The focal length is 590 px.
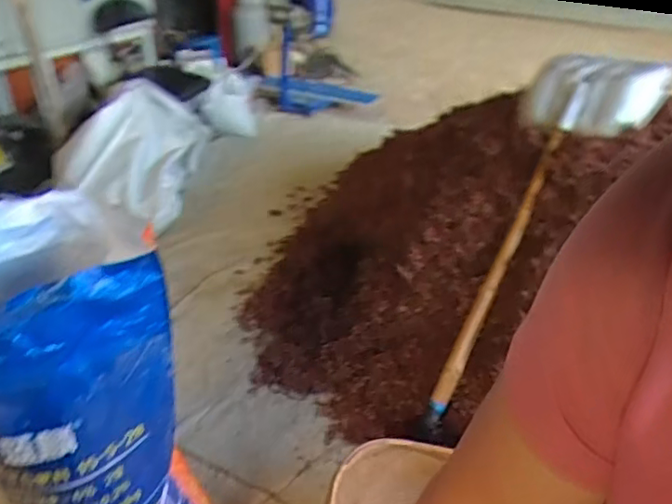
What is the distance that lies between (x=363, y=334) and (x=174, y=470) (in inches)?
27.69

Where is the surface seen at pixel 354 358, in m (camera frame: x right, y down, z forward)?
(0.053, 0.305, 1.676)

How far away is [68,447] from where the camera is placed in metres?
0.82

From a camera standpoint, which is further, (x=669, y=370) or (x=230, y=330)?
(x=230, y=330)

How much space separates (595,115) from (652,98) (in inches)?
6.07

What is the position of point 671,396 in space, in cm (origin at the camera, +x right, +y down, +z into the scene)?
(11.9, 5.1, 21.2)

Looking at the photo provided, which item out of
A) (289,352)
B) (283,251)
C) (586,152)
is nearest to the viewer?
(586,152)

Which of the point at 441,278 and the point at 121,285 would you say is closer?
the point at 121,285

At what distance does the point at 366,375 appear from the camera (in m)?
1.63

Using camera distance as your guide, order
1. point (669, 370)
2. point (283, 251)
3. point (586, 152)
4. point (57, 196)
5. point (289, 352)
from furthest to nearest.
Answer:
point (283, 251) → point (289, 352) → point (586, 152) → point (57, 196) → point (669, 370)

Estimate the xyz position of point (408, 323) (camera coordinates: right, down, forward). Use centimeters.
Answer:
(20.2, 19.9, 164.2)

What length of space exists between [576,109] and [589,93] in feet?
0.19

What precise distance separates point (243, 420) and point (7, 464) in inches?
31.30

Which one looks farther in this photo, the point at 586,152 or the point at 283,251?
the point at 283,251

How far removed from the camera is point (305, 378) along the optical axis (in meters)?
1.70

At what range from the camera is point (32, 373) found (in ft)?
2.49

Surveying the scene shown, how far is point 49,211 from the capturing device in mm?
913

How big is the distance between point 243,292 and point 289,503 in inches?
33.12

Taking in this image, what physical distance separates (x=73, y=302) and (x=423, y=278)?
1.03m

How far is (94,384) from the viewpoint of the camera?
81.5cm

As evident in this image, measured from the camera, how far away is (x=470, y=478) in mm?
348

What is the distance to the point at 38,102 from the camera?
7.713ft

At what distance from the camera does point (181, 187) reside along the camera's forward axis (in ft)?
7.76
